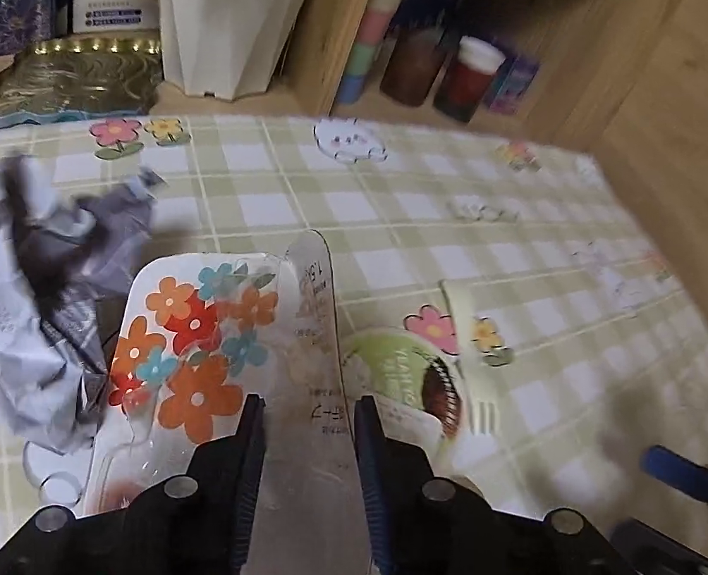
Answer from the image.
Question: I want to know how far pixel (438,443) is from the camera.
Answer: 195 millimetres

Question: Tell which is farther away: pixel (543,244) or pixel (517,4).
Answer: pixel (517,4)

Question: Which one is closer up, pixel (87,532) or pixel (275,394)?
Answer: pixel (87,532)

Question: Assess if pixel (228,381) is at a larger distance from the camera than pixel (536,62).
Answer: no

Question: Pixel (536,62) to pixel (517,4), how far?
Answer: 124 millimetres

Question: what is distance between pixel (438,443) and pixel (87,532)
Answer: 164 millimetres

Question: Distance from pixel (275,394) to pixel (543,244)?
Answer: 348 millimetres

